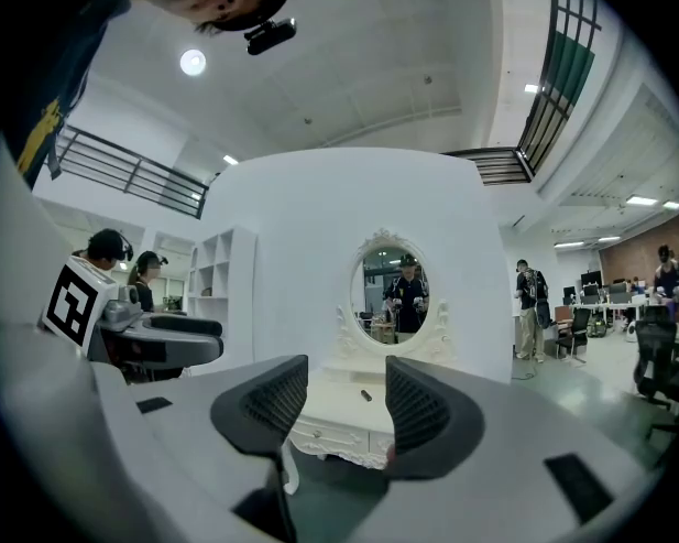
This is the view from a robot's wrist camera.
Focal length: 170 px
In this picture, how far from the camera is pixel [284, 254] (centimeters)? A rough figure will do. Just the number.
143

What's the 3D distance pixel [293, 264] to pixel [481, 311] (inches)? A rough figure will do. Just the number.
53

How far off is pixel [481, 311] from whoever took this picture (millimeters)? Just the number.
717

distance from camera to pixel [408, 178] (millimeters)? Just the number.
1016

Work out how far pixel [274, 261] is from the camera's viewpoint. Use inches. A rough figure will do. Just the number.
59

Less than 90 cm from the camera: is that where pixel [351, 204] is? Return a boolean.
False

